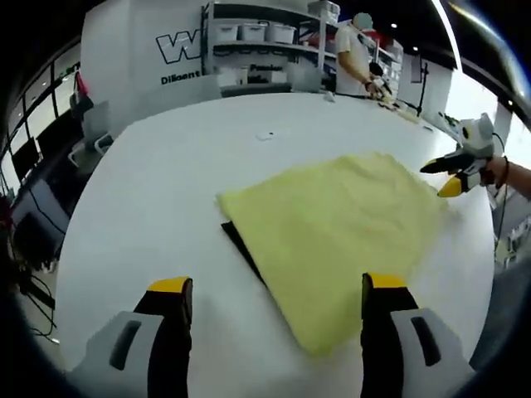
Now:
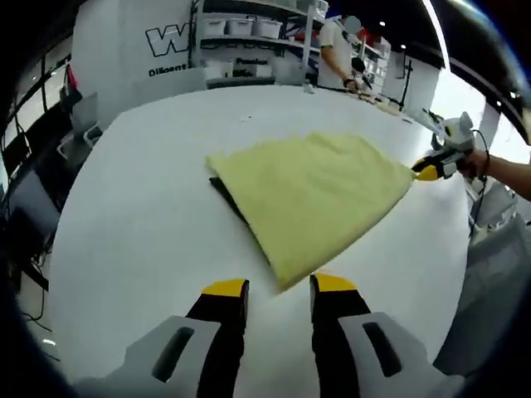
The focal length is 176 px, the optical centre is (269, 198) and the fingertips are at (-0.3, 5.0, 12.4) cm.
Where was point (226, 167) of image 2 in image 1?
[240, 210]
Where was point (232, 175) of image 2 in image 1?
[248, 221]
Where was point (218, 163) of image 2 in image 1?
[231, 204]
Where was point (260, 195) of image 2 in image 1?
[281, 247]
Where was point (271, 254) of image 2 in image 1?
[296, 327]
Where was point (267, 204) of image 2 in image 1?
[289, 258]
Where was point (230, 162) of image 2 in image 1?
[244, 202]
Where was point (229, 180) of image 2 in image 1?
[244, 228]
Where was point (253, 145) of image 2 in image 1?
[271, 177]
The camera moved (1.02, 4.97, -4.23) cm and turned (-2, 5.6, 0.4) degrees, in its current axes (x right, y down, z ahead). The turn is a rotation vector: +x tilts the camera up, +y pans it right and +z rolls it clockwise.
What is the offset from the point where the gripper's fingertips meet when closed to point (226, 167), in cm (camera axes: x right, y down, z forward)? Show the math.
Same point in image 1: (240, 210)
Lens distortion: small
Without the rotation = (240, 210) rotated by (2, -5.6, -0.4) degrees = (222, 204)
Parallax in y = 204 - 167 = 37 px
Pixels from centre = 204 - 198 = 6 px
Depth = (focal length * move down - pixels from centre * move ahead) / parallax = (176 * 4.97 - 6 * (-4.23)) / 37 = (874.72 - (-25.38)) / 37 = 900.1 / 37 = 24.3 cm
Right of the camera ~ -6.1 cm
Down from the camera ~ -4.4 cm
Offset = (right, down, depth) - fingertips = (-6.1, -4.4, 24.3) - (-0.3, 5.0, 12.4) = (-5.8, -9.4, 11.9) cm
Is that point where the fingertips would close? no
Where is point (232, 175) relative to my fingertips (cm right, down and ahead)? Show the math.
Same point in image 1: (248, 221)
Lens distortion: small
Without the rotation = (248, 221) rotated by (2, -5.6, -0.4) degrees = (231, 215)
Parallax in y = 215 - 175 = 40 px
Pixels from centre = 215 - 198 = 17 px
Depth = (focal length * move down - pixels from centre * move ahead) / parallax = (176 * 4.97 - 17 * (-4.23)) / 40 = (874.72 - (-71.91)) / 40 = 946.63 / 40 = 23.7 cm
Right of the camera ~ -5.1 cm
Down from the camera ~ -3.2 cm
Offset = (right, down, depth) - fingertips = (-5.1, -3.2, 23.7) - (-0.3, 5.0, 12.4) = (-4.8, -8.2, 11.3) cm
Is that point where the fingertips would close? no
